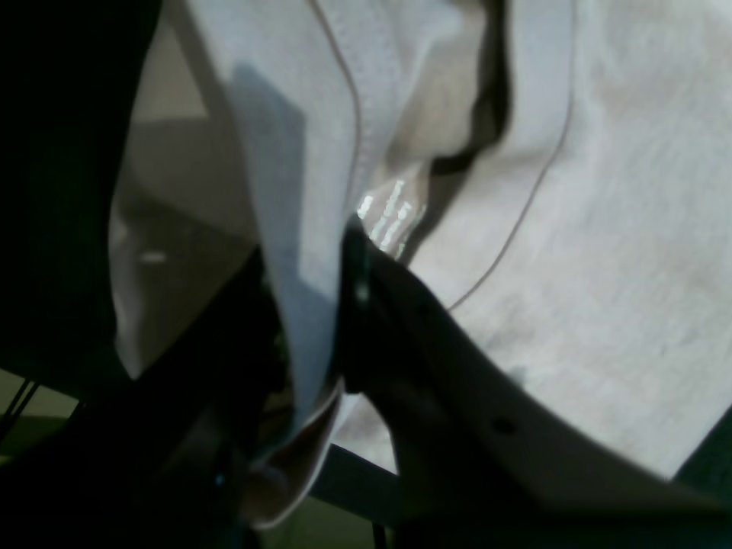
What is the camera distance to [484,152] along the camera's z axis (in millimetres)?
135

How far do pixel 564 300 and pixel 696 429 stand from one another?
0.349 ft

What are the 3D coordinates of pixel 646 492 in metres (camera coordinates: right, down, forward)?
(0.032, 0.025, 0.051)

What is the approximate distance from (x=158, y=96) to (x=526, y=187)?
0.389 ft

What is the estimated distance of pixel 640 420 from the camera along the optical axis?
0.612 ft

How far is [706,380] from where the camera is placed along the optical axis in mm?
184

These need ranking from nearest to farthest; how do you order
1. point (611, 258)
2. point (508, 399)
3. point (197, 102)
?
point (508, 399), point (197, 102), point (611, 258)

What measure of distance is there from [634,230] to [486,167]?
63 mm

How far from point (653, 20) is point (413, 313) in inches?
4.84

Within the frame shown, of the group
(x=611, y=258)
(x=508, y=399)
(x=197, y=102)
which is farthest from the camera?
(x=611, y=258)

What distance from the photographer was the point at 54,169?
13.5 cm

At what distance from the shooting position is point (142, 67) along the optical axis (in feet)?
0.401

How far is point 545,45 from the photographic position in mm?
126

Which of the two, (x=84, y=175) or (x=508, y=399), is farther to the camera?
(x=84, y=175)

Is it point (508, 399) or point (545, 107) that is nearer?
point (508, 399)

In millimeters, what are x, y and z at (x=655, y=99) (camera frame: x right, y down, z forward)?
(91, -56, 142)

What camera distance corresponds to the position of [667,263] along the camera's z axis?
0.163 m

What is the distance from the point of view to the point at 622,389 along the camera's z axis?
179mm

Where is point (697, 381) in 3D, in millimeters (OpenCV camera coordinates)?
(134, 44, 183)

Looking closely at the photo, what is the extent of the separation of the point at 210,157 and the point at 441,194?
0.241 feet

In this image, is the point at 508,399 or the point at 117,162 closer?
the point at 508,399

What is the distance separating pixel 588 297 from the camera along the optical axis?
0.163m

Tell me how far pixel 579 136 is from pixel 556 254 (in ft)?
0.129
